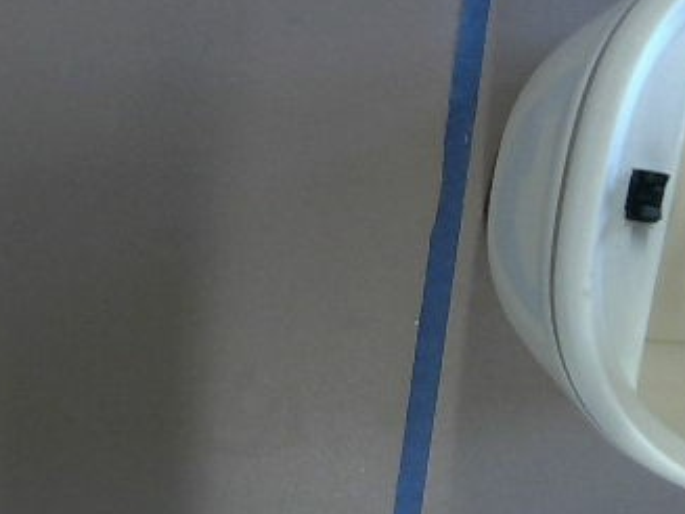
What's the straight distance from point <340, 301> over to point <346, 68>? Report lengths in inches.
Answer:
about 3 in
Estimate, in the real 3D scene, the distance from point <208, 462> to point <202, 55>. Report lengths in inches.
Answer:
about 6 in
Could you tell me how far apart point <74, 76> and point <13, 99> really are? Report lengths in inches.
Answer:
about 1 in
What's the camera depth reading for point <74, 76>? Report lengths in inches.
Answer:
about 14 in
Does point <183, 194> fall at a range of less than 30 in from the camera? True or false?
Answer:
true
Quick one: depth of point <208, 462>? Report lengths in inches.
Answer:
about 14 in
